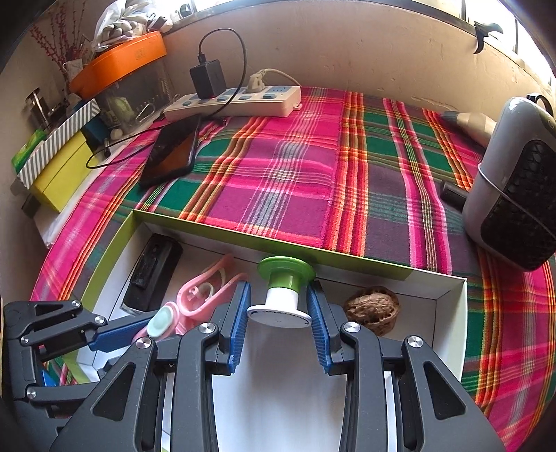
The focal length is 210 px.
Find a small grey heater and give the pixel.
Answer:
[514,188]

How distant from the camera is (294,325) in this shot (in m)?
0.106

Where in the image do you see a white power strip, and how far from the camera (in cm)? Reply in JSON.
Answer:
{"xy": [236, 101], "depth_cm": 27.0}

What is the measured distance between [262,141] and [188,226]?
0.469 feet

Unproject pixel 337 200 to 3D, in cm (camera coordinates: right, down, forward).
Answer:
(4.9, -2.7, 16.8)

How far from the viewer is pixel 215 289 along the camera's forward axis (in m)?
0.127

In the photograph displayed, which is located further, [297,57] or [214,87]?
[297,57]

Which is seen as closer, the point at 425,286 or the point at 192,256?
the point at 425,286

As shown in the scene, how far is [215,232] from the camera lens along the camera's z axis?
5.03 inches

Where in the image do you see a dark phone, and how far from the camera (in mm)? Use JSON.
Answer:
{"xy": [172, 153], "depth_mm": 235}

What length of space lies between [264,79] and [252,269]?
0.361 metres

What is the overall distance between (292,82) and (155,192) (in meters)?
0.317

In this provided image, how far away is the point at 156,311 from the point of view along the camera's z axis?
11.3cm

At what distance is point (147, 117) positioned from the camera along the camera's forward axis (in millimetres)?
384

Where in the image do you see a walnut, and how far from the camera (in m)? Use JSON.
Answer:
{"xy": [372, 309], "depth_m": 0.093}

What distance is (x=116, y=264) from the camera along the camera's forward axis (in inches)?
5.41

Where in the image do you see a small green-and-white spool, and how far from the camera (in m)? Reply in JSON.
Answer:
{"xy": [283, 292], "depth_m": 0.104}

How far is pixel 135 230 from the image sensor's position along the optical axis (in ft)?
0.499

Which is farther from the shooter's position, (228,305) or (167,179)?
(167,179)

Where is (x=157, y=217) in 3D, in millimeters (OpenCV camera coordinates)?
(-89, -12, 142)

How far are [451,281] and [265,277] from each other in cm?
10.8

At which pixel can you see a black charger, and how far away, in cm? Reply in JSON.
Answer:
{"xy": [207, 79], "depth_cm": 26.6}

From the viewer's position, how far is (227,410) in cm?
9.2
